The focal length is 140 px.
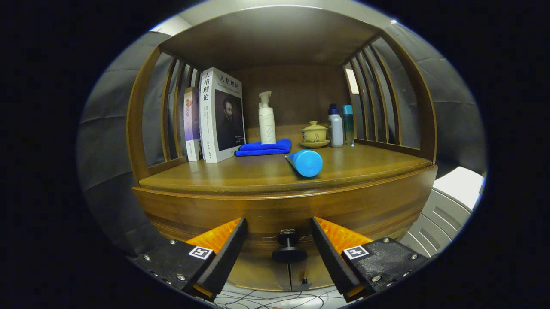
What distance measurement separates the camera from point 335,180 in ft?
0.483

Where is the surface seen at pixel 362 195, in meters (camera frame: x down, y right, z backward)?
(0.047, 0.096, -0.134)

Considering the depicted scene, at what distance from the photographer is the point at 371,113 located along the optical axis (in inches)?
12.40

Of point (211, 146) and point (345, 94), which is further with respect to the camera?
point (345, 94)

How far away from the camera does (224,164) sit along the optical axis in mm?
266

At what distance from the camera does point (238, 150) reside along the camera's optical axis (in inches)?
13.60

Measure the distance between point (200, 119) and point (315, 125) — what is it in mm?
304

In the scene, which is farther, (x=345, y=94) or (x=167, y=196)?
(x=345, y=94)

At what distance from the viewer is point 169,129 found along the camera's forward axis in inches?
10.21

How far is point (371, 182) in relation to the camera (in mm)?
142

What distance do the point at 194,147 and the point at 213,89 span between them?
6.91 inches

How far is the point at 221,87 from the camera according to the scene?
28.2cm

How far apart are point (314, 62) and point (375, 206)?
0.554 meters

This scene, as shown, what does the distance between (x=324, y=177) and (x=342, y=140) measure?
0.251 meters

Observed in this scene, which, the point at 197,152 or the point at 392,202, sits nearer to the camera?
the point at 392,202

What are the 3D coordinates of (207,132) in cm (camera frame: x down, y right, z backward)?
(-6.9, -15.5, -27.4)

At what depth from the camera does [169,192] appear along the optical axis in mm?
152

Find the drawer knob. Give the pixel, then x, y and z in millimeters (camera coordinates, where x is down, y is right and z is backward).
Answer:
(288, 251), at (95, 10, -101)
